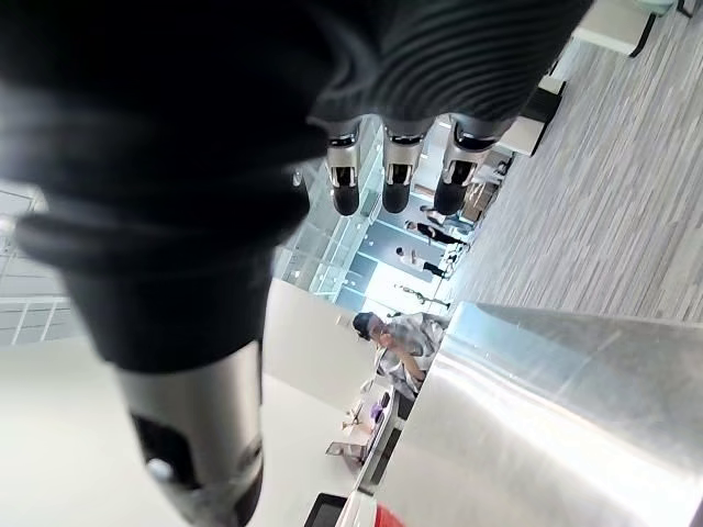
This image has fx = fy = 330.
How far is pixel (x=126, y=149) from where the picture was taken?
Maybe 4.4 centimetres.
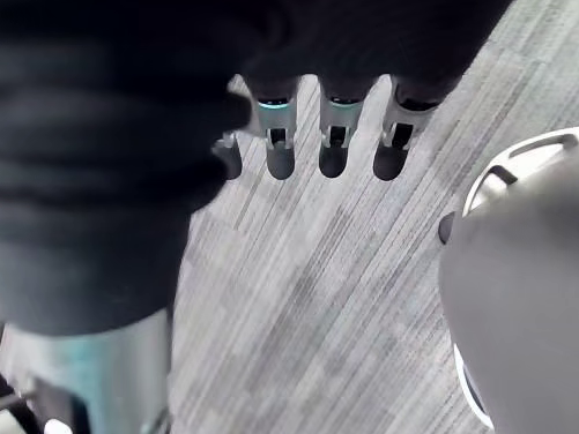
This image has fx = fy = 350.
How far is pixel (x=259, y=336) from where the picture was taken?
Maybe 69.1 centimetres.
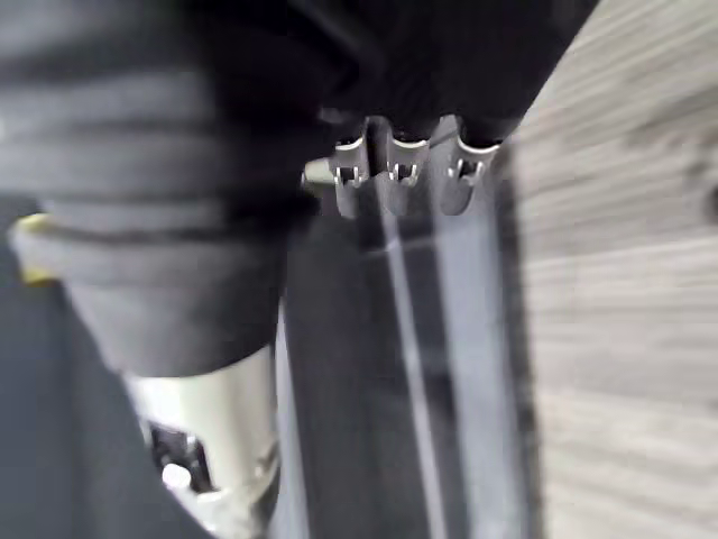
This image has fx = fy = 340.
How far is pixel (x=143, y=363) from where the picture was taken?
Maybe 7.7 centimetres.
